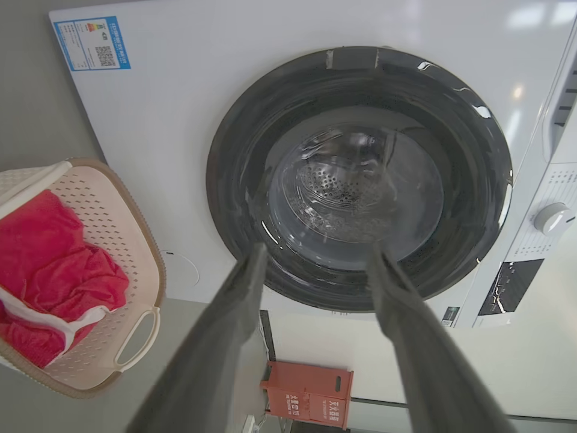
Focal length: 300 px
Give me the range from the camera to the point at (514, 266). In centimeters, please.
=> 50.4 centimetres.
Give the range difference of the point at (552, 383) relative to the point at (102, 406). In centimeters, please.
=> 48.2 centimetres.
camera to the point at (116, 371) distance pls
In centimeters, please.
=> 46.0 centimetres.
Estimate depth: the point at (102, 239). In centimeters, please.
=> 52.3 centimetres.
Find the depth of the point at (65, 108). In centimeters, please.
=> 50.0 centimetres.
What distance is the point at (43, 311) from the camera at? In centimeters, please.
=> 41.7 centimetres.
Length of the straight line joining the point at (514, 266) and the point at (116, 371)? In centimeters, please.
=> 69.2 centimetres.
